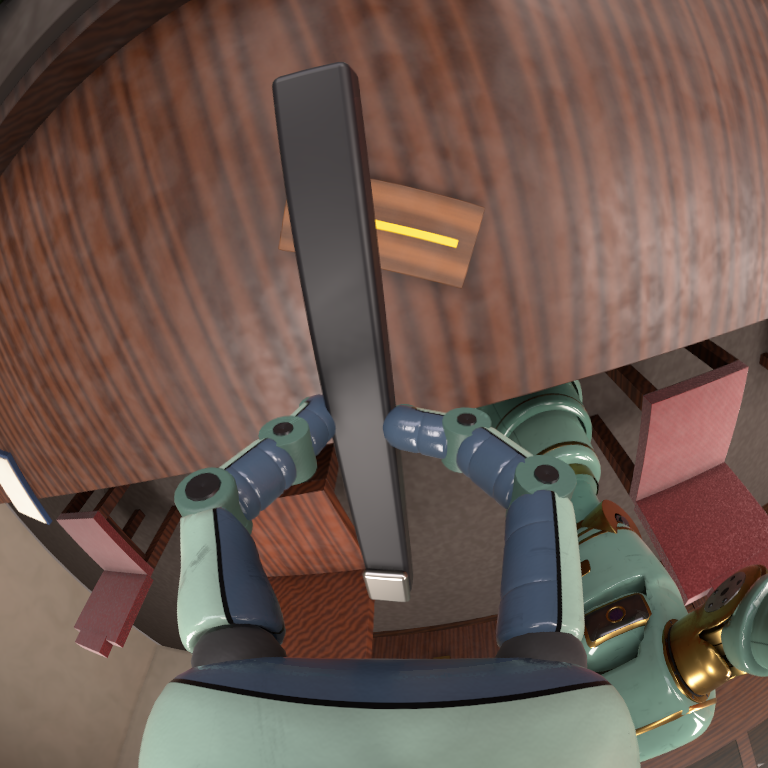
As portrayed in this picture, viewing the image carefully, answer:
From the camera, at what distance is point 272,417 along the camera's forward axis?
0.524 metres

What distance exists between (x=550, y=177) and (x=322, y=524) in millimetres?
1061

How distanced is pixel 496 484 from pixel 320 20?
1.600ft

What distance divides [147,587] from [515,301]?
1.972m

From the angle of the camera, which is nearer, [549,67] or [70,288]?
[549,67]

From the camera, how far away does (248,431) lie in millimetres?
539

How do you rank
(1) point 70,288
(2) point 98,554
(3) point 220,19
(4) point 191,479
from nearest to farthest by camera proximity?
(4) point 191,479
(3) point 220,19
(1) point 70,288
(2) point 98,554

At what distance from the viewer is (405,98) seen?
0.317m

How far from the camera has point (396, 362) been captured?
475mm

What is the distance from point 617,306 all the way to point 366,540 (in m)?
0.476

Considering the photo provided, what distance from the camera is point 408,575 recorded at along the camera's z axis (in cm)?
11.7

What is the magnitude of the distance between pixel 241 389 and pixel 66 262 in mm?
374

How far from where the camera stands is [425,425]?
78 mm

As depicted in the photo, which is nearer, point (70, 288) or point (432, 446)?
point (432, 446)

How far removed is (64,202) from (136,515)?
6.905ft

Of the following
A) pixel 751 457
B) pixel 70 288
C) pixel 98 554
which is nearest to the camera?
pixel 70 288

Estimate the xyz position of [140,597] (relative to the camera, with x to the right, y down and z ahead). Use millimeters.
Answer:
(-1182, 1036, 1283)

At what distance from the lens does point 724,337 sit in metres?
1.188

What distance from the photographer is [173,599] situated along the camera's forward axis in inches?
98.48

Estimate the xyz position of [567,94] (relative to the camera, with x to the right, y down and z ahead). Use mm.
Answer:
(216, -340, 296)

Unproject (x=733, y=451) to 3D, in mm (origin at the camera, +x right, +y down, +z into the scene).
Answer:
(2196, 424, 1520)

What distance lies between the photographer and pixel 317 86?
0.051 metres

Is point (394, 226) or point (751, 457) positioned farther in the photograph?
point (751, 457)
